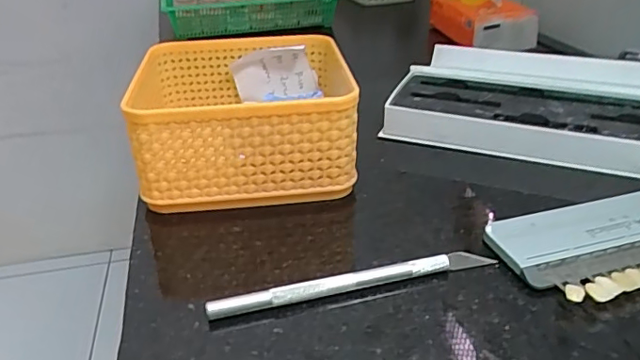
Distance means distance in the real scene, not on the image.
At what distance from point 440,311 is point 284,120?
0.413 feet

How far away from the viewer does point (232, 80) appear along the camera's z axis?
0.396m

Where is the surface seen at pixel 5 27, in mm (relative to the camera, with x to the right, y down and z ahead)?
(-674, -325, 1154)

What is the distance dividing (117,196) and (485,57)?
1256 mm

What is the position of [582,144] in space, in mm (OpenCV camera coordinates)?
(164, -22, 337)

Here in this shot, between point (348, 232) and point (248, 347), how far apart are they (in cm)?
12.4

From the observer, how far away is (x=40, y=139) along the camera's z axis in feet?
4.516

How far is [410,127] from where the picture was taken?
37.7 centimetres

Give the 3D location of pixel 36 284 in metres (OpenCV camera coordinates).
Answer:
(-0.812, 0.298, 1.542)

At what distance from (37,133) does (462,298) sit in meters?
1.398

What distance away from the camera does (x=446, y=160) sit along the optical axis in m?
0.377

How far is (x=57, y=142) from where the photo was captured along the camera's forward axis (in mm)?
1403

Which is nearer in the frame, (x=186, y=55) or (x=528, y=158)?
(x=528, y=158)

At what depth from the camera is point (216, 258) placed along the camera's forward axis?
329 mm

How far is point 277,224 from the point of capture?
12.69 inches

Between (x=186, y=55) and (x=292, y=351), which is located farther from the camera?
(x=186, y=55)

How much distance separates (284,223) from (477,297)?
0.124 metres

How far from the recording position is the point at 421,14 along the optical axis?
1092mm

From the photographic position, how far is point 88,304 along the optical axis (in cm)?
157.5

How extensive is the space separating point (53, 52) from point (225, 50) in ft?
3.519

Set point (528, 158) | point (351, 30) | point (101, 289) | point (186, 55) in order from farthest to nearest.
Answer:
point (101, 289) > point (351, 30) > point (186, 55) > point (528, 158)

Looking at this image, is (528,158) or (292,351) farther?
(528,158)

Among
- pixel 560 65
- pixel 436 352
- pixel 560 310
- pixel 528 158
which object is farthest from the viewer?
pixel 560 65
